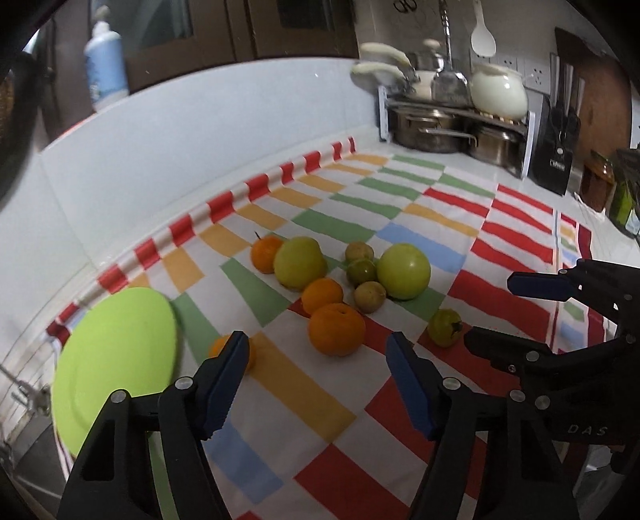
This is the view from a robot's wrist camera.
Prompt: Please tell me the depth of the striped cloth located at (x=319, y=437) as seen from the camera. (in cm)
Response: Close to 13.5 cm.

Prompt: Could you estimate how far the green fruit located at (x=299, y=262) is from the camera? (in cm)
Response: Depth: 20.9 cm.

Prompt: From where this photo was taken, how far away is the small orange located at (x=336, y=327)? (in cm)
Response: It's 16.3 cm away.

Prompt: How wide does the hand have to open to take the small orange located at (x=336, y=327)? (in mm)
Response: 41 mm, roughly.

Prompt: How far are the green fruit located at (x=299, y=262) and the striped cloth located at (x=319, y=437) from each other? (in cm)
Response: Close to 13.9 cm.

